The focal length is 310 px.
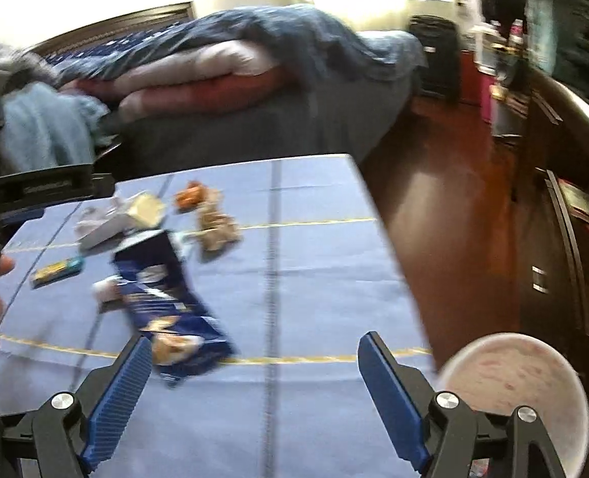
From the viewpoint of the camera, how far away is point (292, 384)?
193 millimetres

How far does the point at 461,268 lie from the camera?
943 millimetres

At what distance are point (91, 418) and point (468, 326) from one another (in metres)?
0.929

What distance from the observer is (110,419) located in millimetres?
65

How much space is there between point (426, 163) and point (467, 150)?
0.388 meters

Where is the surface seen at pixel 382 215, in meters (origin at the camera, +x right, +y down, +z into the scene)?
(0.342, -0.092, 1.176)

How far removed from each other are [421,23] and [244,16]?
2296 mm

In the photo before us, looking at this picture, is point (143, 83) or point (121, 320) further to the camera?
point (143, 83)

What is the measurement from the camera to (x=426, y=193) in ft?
4.174

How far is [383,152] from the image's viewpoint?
5.206 feet

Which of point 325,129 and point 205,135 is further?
point 325,129

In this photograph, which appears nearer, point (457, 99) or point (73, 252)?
point (73, 252)

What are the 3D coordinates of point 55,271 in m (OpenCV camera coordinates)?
(-0.275, 0.035, 0.284)

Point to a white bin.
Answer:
(513,402)

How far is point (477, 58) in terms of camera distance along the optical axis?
5.636ft

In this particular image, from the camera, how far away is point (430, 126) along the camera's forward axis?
1.868m

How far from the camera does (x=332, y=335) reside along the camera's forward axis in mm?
221

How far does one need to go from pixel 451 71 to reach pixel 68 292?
9.265 feet
